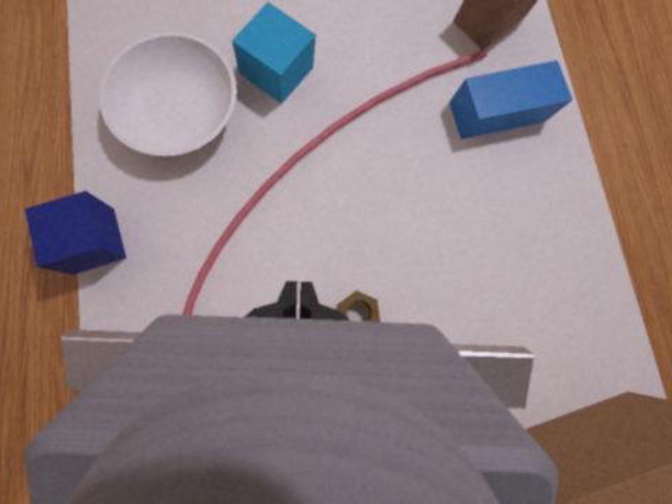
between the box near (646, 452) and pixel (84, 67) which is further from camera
pixel (84, 67)

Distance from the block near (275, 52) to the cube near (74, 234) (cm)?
17.7 cm

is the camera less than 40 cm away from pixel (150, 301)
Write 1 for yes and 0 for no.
1

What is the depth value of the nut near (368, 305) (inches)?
10.2 in

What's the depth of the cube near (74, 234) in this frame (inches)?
8.5 in

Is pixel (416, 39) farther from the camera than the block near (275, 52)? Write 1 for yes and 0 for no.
1

